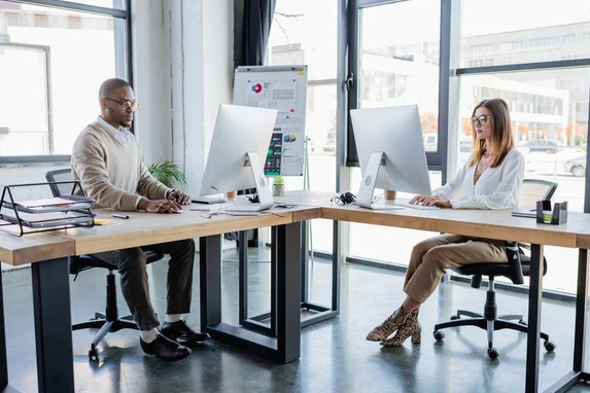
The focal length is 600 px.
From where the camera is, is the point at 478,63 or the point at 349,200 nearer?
the point at 349,200

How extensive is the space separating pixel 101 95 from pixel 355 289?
2218 millimetres

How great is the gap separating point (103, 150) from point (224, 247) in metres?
2.77

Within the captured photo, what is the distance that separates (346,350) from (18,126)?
133 inches

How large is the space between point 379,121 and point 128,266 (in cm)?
135

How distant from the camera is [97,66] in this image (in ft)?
17.5

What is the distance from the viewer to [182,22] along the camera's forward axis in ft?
17.8

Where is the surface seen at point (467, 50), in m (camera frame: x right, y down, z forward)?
(1.25, -1.05, 4.32)

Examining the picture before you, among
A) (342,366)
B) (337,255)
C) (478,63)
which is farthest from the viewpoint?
(478,63)

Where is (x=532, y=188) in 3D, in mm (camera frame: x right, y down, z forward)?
(1313, -43, 3303)

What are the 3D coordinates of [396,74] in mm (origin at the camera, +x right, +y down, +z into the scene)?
(804, -962, 4722)

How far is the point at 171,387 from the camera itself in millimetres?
2600

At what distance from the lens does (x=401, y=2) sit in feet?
15.3

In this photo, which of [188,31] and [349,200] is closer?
[349,200]

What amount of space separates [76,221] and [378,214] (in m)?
1.32

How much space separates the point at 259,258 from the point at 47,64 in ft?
7.97

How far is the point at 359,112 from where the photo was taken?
2.98 metres

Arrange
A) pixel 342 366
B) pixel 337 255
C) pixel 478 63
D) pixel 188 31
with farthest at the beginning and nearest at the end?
pixel 188 31, pixel 478 63, pixel 337 255, pixel 342 366

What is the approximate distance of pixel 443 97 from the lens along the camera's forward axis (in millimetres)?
4373

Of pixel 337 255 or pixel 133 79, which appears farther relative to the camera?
pixel 133 79

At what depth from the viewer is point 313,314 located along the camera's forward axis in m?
3.66

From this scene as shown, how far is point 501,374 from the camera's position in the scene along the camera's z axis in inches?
108

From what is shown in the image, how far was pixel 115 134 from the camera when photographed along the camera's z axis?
3.04 meters
